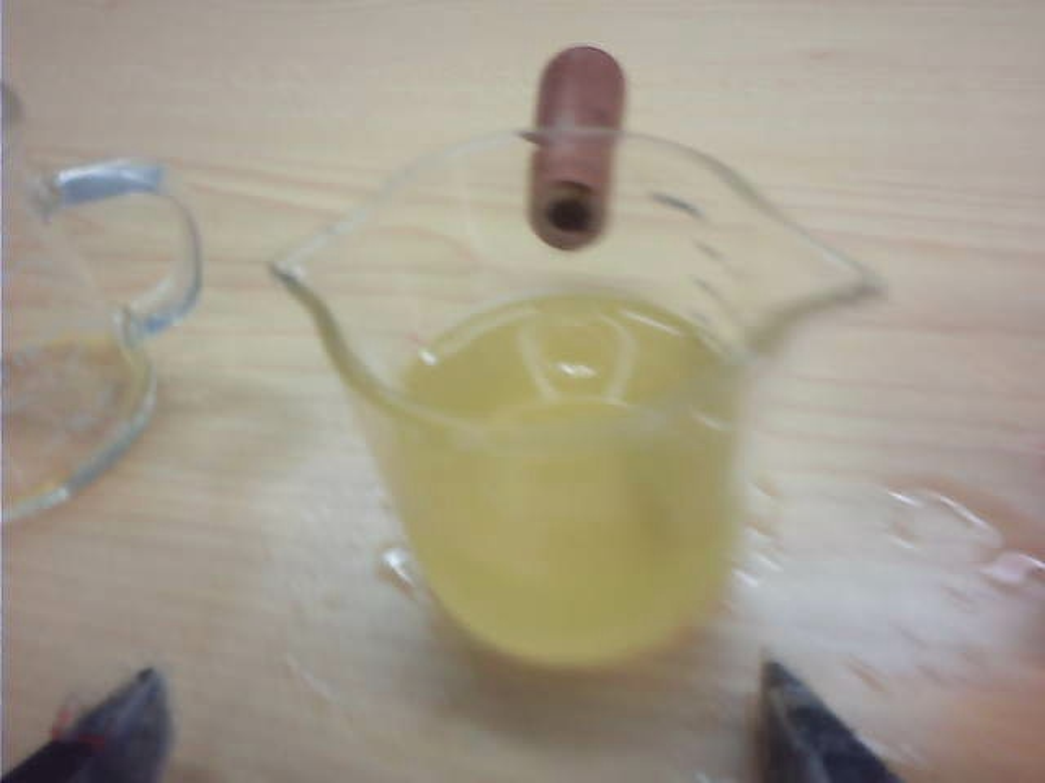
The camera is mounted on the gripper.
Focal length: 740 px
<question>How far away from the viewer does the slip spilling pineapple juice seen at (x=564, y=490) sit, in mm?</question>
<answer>From the viewpoint of this photo, the slip spilling pineapple juice seen at (x=564, y=490) is 124 millimeters away.</answer>
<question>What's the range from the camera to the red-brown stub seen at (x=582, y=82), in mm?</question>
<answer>Relative to the camera, the red-brown stub seen at (x=582, y=82) sits at a depth of 141 millimeters.</answer>
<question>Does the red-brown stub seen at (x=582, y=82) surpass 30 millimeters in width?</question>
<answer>No</answer>
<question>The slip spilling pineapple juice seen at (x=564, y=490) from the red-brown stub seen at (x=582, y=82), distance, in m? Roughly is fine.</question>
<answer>The distance from the slip spilling pineapple juice seen at (x=564, y=490) to the red-brown stub seen at (x=582, y=82) is 0.08 meters.</answer>
